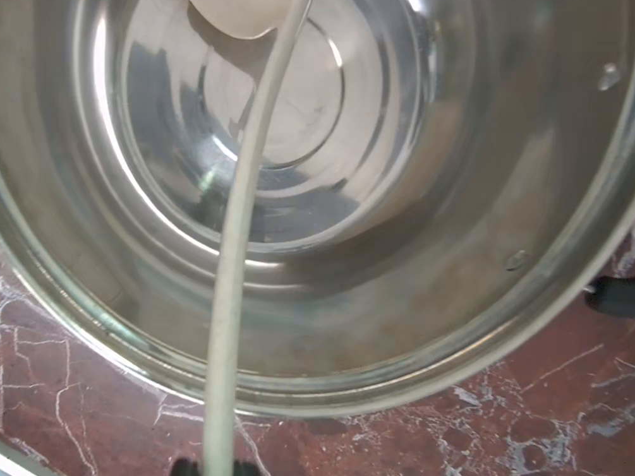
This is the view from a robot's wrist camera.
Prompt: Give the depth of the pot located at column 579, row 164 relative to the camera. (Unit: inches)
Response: 7.6

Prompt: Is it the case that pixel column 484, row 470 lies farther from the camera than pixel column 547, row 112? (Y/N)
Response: Y

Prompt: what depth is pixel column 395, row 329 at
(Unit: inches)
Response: 8.0

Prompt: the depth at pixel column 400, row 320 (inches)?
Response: 8.1

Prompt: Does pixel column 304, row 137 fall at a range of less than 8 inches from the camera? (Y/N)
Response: N

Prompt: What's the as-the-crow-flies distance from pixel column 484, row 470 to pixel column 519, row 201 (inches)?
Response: 8.3

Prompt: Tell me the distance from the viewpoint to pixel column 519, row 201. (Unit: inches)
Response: 8.3

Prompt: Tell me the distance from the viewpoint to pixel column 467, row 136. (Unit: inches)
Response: 9.6

